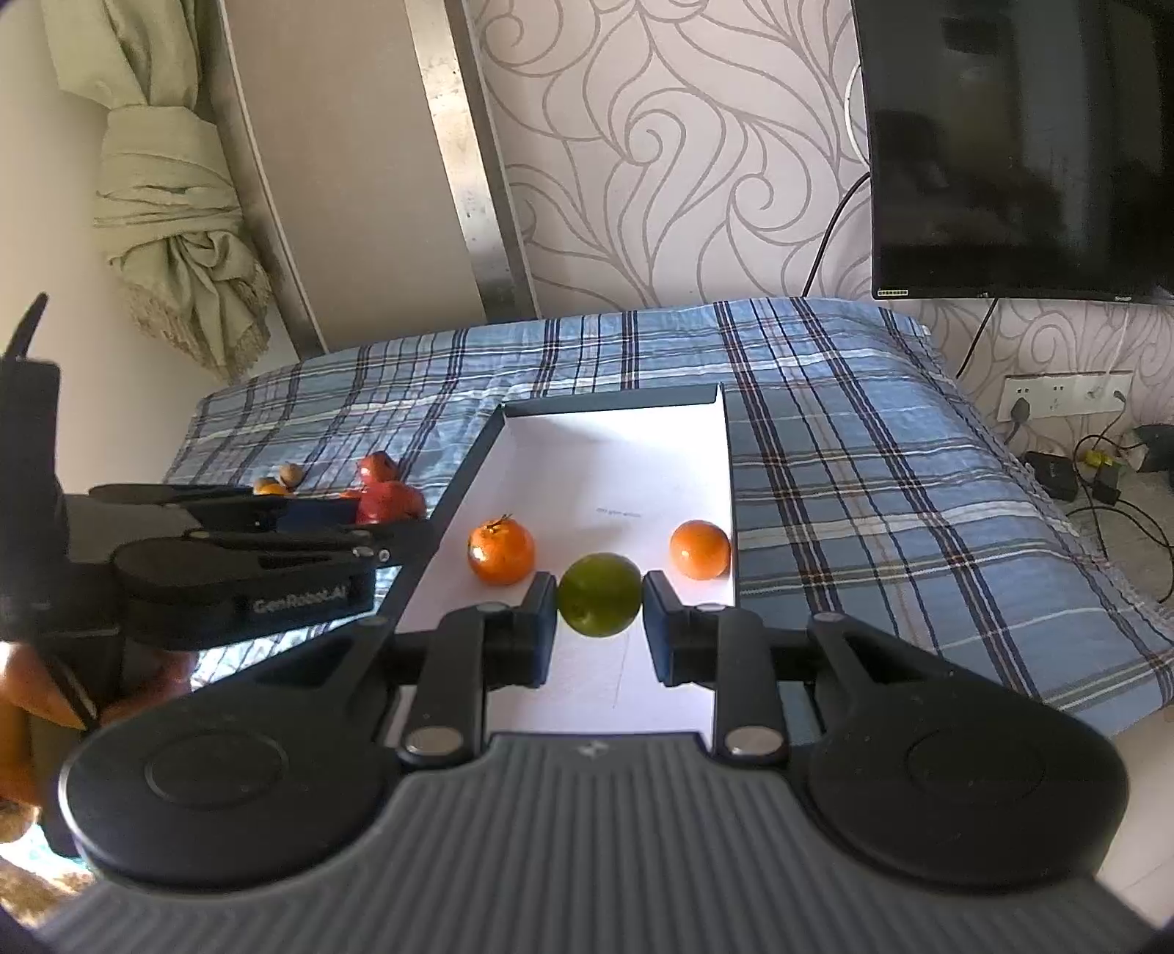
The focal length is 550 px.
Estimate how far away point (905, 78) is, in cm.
42.9
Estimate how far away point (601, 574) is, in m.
0.142
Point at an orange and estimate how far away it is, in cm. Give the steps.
Location: (698, 548)
Endpoints: (669, 550), (730, 550)
Size in pixels = 730 - 669 = 61 px
Real size ≈ 3.2 cm
Distance = focal length × real size / size in pixels = 550 × 3.2 / 61 = 28.9 cm
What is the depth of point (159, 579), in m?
0.110
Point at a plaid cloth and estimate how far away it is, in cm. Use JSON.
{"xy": [878, 501], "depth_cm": 31.0}
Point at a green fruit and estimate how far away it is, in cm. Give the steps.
Location: (601, 584)
Endpoints: (599, 553), (599, 636)
Size in pixels = 636 - 553 = 83 px
Real size ≈ 2.3 cm
Distance = focal length × real size / size in pixels = 550 × 2.3 / 83 = 15.2 cm
